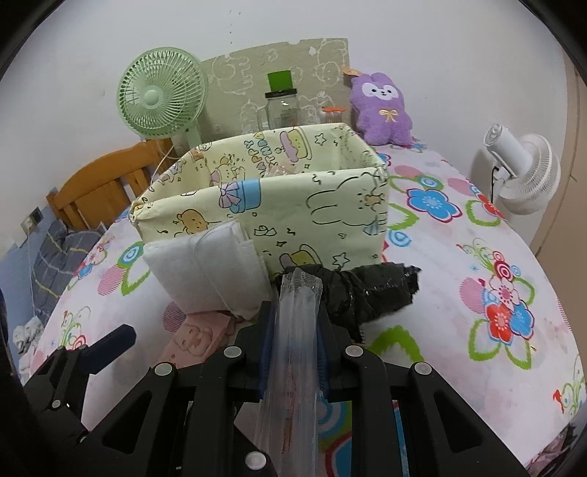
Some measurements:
Operator: What distance is point (323, 262) from the camera at?
Robot: roughly 17.5 cm
Operator: Of point (186, 76) and point (359, 88), which has the smaller depth?
Robot: point (186, 76)
Operator: Nearer to camera: point (385, 260), or point (121, 242)?
Robot: point (385, 260)
Operator: From where this photo was taken, how far away is point (465, 332)?
Robot: roughly 12.9 cm
Operator: How much distance separates the camera from point (450, 182)?
Robot: roughly 29.4 cm
